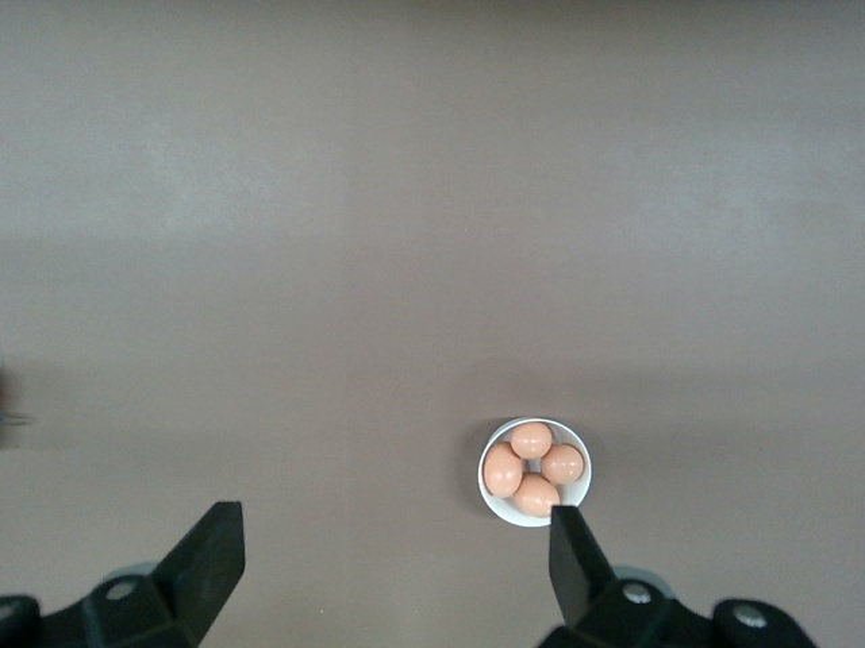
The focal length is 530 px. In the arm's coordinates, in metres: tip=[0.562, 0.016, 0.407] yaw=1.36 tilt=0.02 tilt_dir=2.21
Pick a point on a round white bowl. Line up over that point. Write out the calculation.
Round white bowl: at (500, 510)
Where the gripper would land: (417, 343)
Gap right in the picture: about 0.084 m
Gap up in the picture: about -0.174 m
Picture right, in the arm's axes = (cos(yaw), sin(yaw)) = (cos(1.36), sin(1.36)) = (0.209, 0.978)
Picture up, in the arm's axes = (-sin(yaw), cos(yaw)) = (-0.978, 0.209)
Move = gap right * picture right + gap up * picture up = 0.084 * (0.209, 0.978) + (-0.174) * (-0.978, 0.209) = (0.188, 0.046) m
Target = tip + move = (0.562, 0.016) + (0.188, 0.046) = (0.750, 0.062) m
Length of the move = sqrt(0.188^2 + 0.046^2) = 0.194 m
Already lined up (within 0.02 m)? 0.194 >= 0.02, so no
